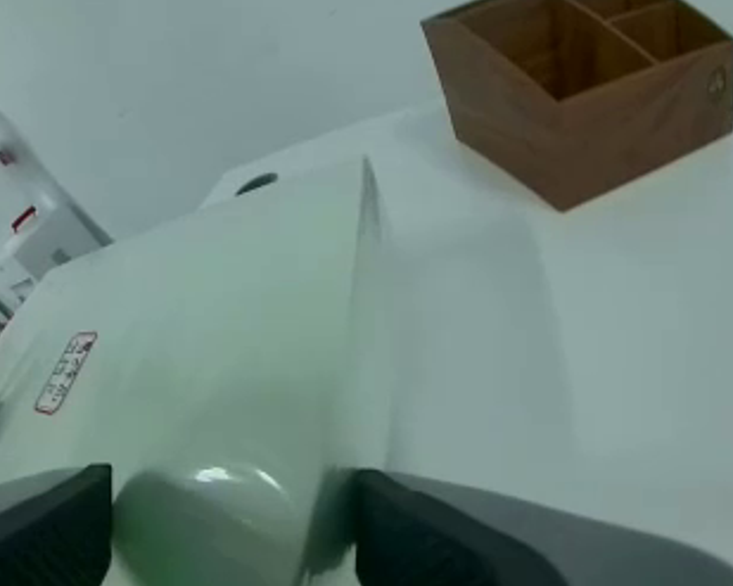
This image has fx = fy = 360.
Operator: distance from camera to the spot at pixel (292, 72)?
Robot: 24.8 in.
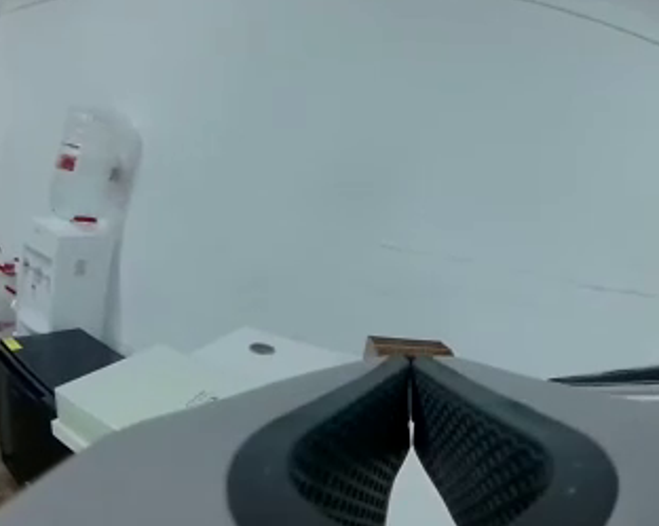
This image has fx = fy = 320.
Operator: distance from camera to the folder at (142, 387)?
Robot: 18.5 in.
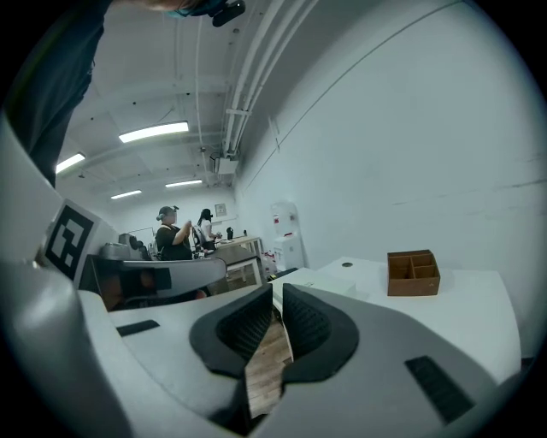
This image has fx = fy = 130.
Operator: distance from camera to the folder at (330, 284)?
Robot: 18.3 in.
